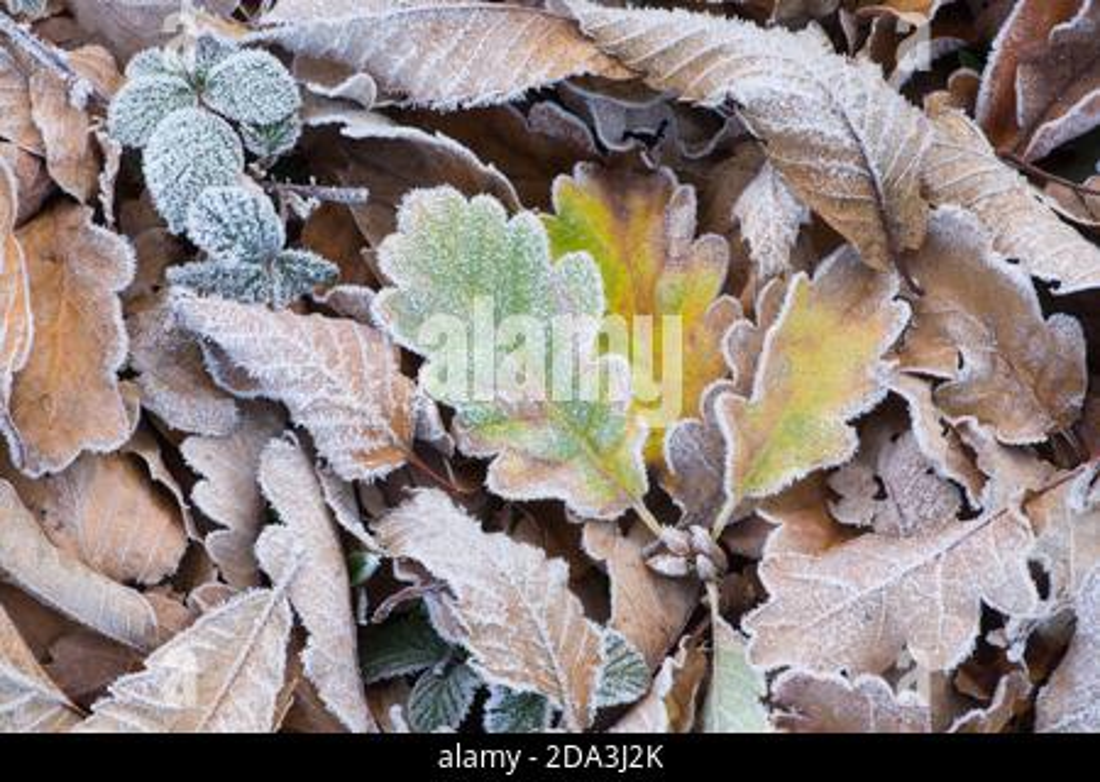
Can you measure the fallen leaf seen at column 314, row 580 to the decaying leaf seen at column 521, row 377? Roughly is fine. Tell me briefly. My estimate is 7cm.
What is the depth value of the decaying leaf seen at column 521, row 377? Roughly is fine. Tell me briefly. Its depth is about 53cm.
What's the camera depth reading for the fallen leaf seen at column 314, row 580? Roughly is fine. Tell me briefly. Close to 52cm.
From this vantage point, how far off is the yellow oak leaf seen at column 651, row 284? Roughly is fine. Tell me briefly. About 55cm from the camera.
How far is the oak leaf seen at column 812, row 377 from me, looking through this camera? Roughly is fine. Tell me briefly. Looks like 53cm.
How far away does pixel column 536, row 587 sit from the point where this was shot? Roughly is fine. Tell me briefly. Estimated at 52cm.
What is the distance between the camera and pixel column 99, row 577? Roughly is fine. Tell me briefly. Around 53cm.
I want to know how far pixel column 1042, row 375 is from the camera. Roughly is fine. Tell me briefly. It's roughly 54cm from the lens.
